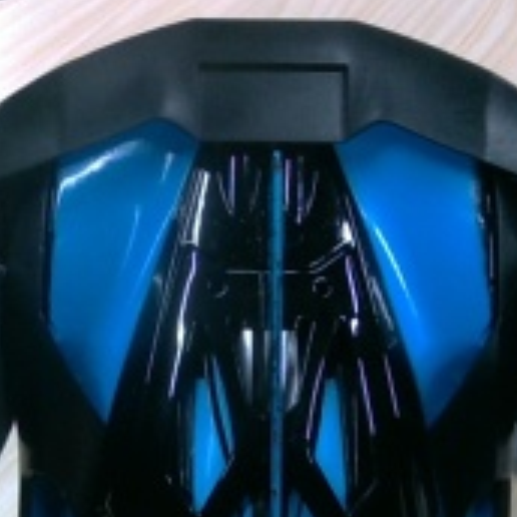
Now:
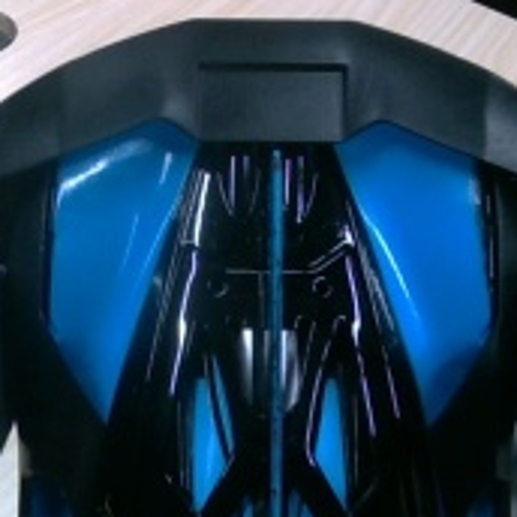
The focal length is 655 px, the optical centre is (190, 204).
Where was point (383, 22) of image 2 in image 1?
out of view
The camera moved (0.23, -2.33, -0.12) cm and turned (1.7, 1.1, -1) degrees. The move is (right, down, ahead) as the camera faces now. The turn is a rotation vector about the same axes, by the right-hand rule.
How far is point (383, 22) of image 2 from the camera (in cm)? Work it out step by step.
Match in image 1: out of view, so can't triangulate
Depth by eye ≈ 42.2 cm
